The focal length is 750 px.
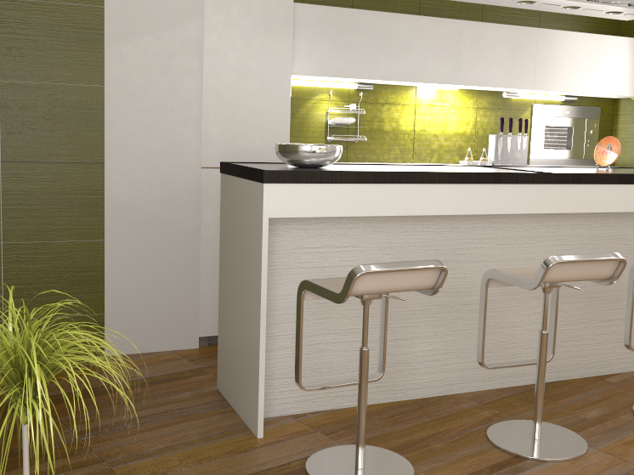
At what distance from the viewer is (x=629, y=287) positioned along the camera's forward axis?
362cm

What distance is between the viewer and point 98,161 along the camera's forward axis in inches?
161

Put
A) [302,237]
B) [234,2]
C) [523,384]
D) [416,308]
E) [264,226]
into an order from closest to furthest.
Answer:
1. [264,226]
2. [302,237]
3. [416,308]
4. [523,384]
5. [234,2]

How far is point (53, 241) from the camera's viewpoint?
4.07 metres

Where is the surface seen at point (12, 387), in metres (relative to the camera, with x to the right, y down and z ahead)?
(-0.74, 0.36, 1.84)

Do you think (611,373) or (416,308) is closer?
(416,308)

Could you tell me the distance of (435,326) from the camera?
372cm

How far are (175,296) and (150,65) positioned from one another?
131 cm

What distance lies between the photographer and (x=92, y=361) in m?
1.84

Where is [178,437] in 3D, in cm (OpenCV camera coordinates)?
(-58, 84, 320)

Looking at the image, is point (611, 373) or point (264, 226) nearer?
point (264, 226)

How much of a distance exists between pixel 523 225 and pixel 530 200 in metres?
0.28

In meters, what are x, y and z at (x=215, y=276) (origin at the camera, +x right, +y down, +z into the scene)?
(-0.60, 0.23, 4.45)

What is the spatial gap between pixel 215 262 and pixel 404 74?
1.73 metres

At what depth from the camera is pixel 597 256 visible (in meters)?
2.95

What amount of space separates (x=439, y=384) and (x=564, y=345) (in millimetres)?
787

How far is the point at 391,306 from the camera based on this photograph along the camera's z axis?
11.8 feet

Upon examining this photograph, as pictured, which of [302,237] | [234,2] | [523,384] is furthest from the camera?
[234,2]

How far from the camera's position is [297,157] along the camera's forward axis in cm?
334

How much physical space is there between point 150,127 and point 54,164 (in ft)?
1.78

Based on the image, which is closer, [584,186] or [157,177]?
[584,186]

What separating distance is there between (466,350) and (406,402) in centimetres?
41

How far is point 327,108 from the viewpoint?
16.6 ft
